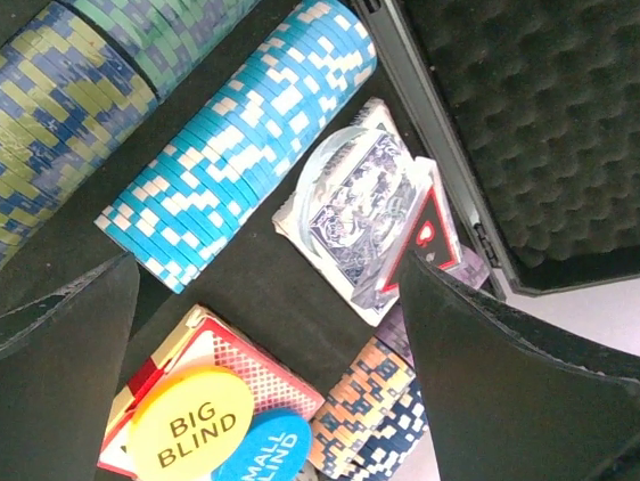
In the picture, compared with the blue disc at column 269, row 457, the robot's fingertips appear higher.
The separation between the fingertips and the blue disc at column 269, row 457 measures 11 cm.
